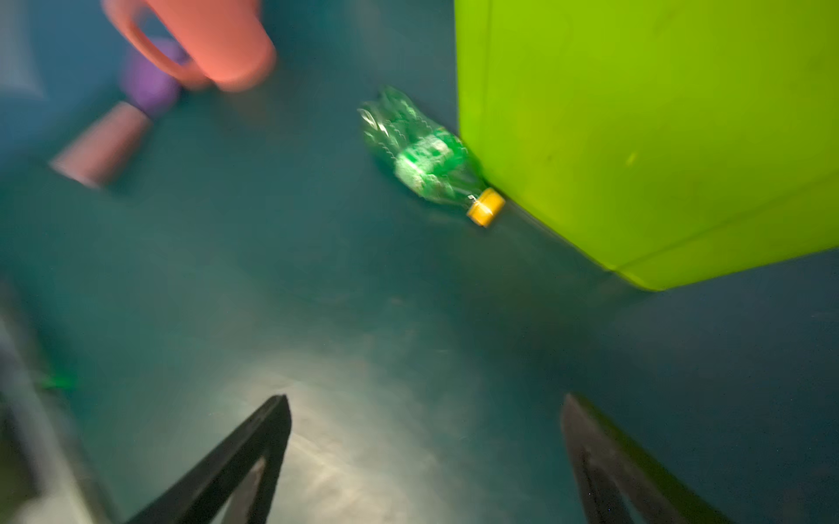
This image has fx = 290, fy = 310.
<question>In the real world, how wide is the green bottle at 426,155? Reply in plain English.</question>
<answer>62 millimeters, roughly.</answer>
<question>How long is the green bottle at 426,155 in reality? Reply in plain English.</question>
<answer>Around 158 millimeters long.</answer>
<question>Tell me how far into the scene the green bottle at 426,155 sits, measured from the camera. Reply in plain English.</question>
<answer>261 millimeters from the camera.</answer>
